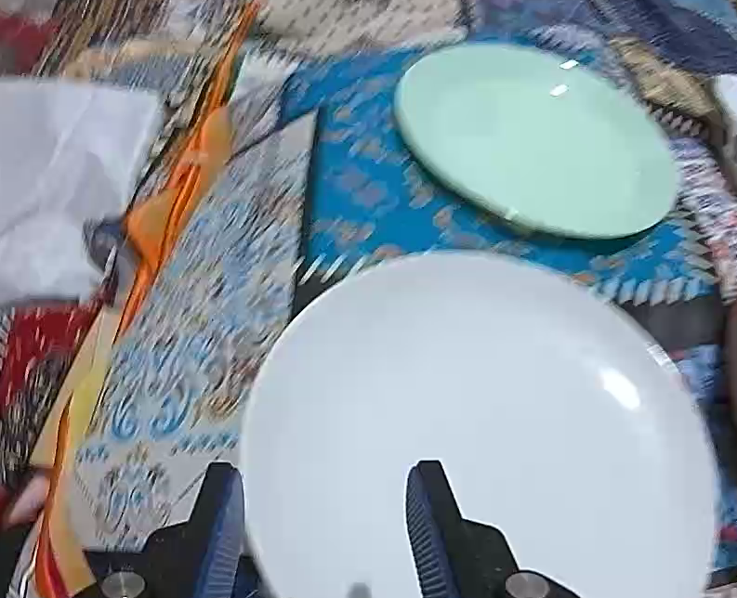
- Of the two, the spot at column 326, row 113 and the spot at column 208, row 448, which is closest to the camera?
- The spot at column 208, row 448.
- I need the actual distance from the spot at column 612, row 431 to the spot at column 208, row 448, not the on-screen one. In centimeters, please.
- 16.9 centimeters.
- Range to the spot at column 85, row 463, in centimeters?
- 24.2 centimeters.
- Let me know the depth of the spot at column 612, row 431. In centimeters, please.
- 22.1 centimeters.
